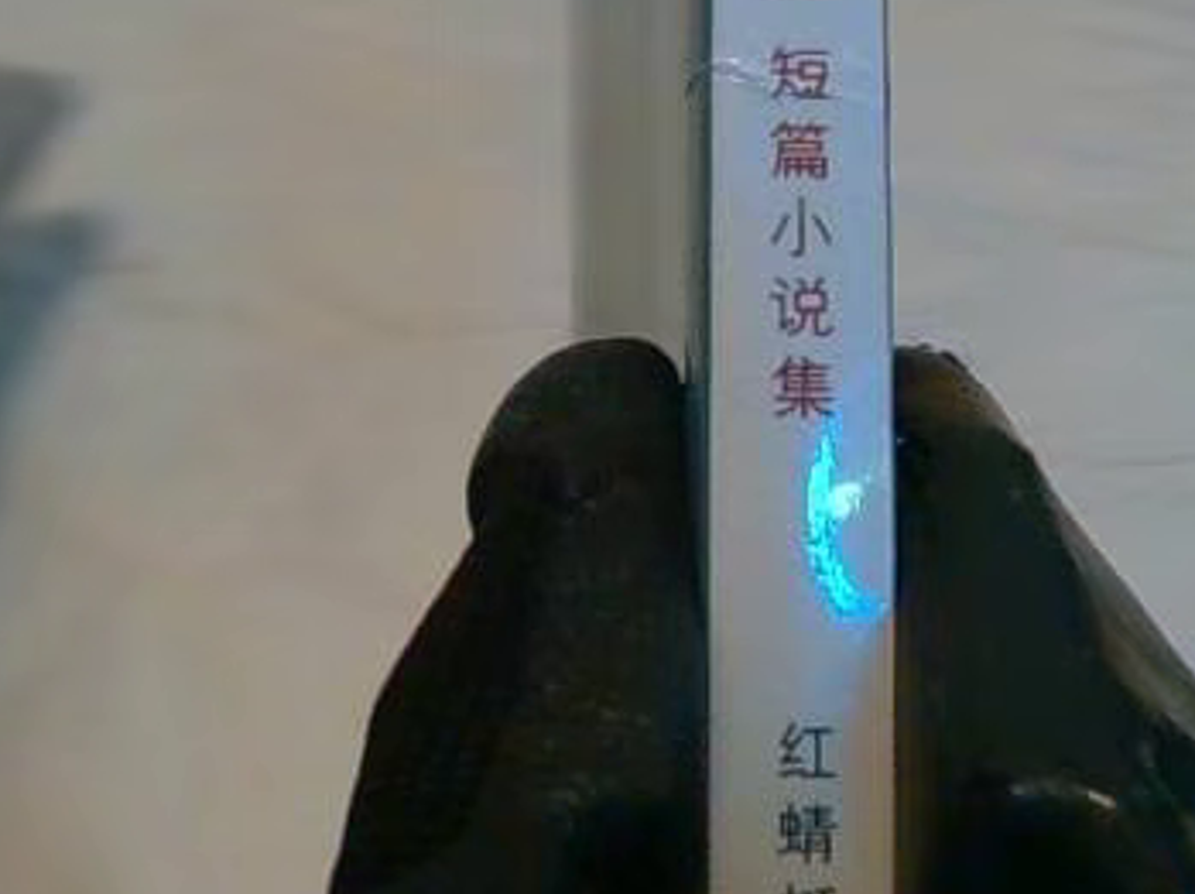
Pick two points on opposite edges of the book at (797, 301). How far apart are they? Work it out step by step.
Actual span ~ 1.0 cm
Edge pixels: (706, 301), (891, 301)
Span in pixels = 891 - 706 = 185 px
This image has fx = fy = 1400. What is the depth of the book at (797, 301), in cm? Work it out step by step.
Depth = focal length * actual span / span in pixels = 1400 * 1.0 / 185 = 7.6 cm
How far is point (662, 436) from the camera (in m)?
0.082
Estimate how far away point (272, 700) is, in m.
0.326
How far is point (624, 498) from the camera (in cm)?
7.5
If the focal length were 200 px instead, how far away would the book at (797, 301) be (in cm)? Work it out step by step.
Depth = focal length * actual span / span in pixels = 200 * 1.0 / 185 = 1.1 cm
